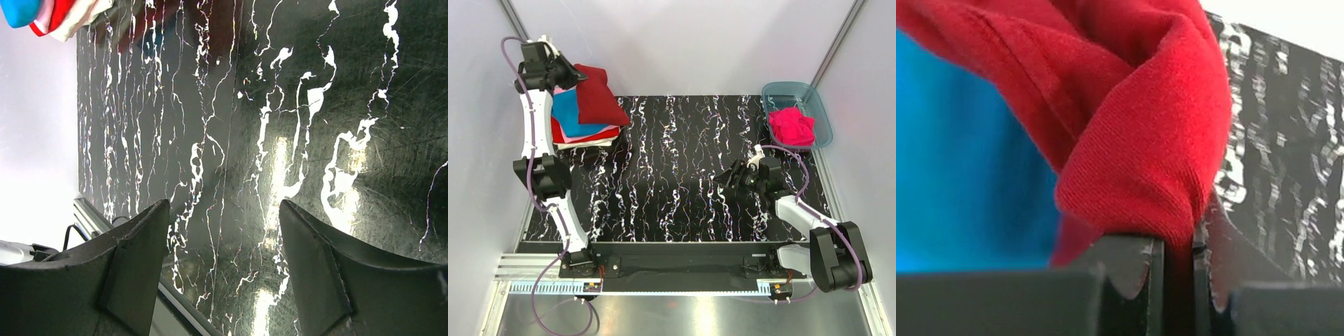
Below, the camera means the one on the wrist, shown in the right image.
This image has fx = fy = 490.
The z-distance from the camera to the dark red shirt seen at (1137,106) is 10.9 cm.
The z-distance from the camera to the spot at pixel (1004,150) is 28.4 cm.
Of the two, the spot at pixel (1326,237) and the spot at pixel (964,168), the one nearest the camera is the spot at pixel (964,168).
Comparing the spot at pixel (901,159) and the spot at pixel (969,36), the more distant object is the spot at pixel (901,159).
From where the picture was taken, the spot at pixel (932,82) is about 26.9 cm away.
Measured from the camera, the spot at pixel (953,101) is 27.3 cm away.
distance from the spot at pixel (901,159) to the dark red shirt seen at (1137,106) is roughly 19.6 cm
